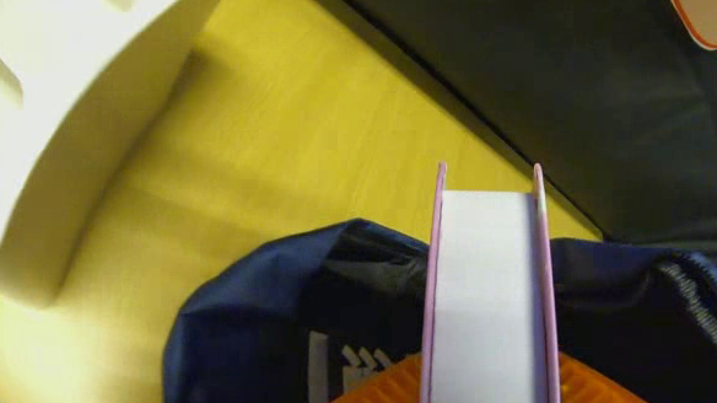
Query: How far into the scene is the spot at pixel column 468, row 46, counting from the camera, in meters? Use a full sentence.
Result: The estimated depth of the spot at pixel column 468, row 46 from the camera is 0.398 meters.
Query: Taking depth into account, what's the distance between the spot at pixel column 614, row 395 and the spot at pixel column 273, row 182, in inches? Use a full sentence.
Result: Between the spot at pixel column 614, row 395 and the spot at pixel column 273, row 182, the distance is 12.5 inches.
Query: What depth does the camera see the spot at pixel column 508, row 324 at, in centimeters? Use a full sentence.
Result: Looking through the camera, the spot at pixel column 508, row 324 is about 10.5 centimeters away.
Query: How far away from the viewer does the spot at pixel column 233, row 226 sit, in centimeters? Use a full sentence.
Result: The spot at pixel column 233, row 226 is at a depth of 32.4 centimeters.
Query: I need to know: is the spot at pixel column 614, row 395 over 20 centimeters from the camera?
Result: No.
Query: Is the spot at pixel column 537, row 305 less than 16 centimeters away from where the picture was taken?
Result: Yes.
